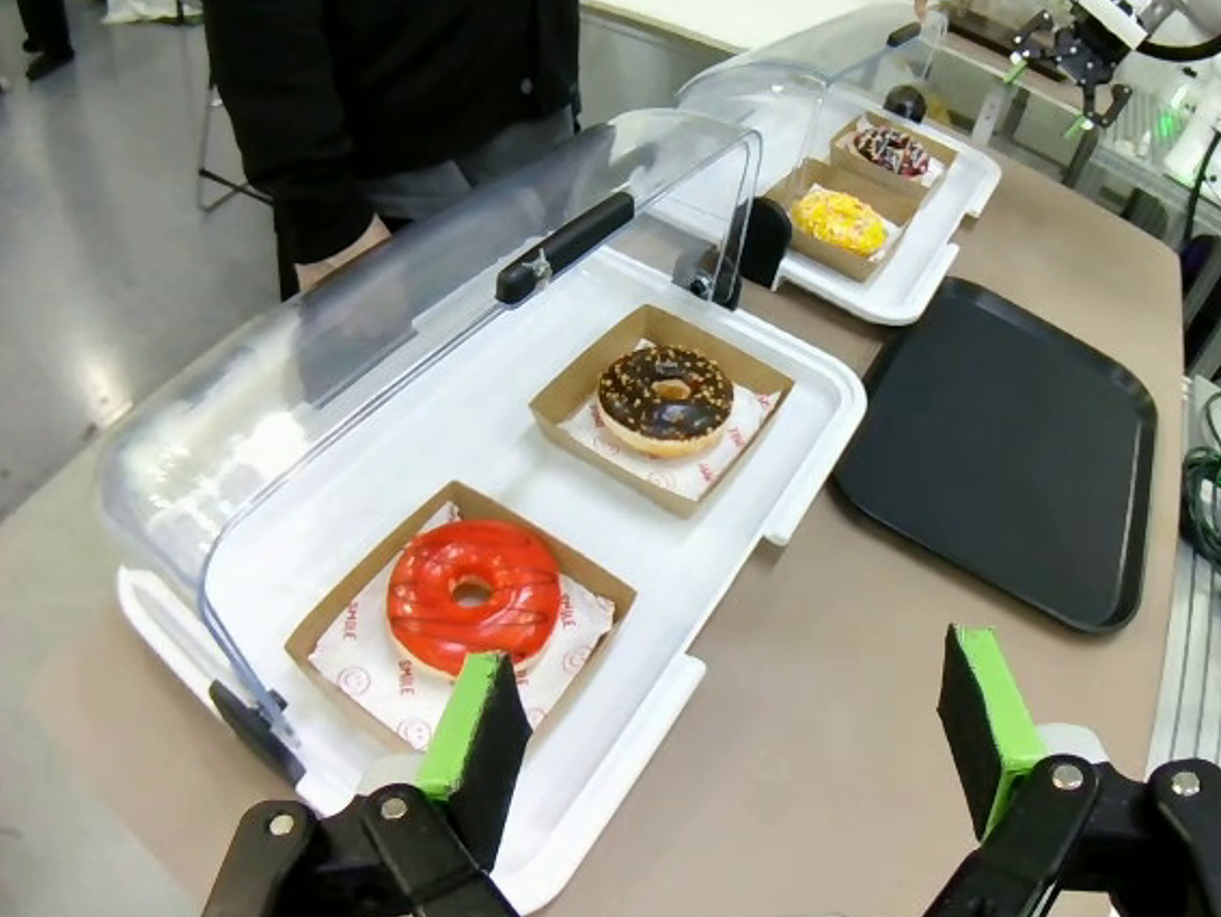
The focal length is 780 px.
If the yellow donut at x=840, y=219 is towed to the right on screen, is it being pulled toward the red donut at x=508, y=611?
no

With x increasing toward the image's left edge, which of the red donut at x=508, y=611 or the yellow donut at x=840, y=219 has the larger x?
the red donut

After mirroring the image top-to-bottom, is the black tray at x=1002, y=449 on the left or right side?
right

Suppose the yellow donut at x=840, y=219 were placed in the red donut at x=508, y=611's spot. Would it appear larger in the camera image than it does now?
yes

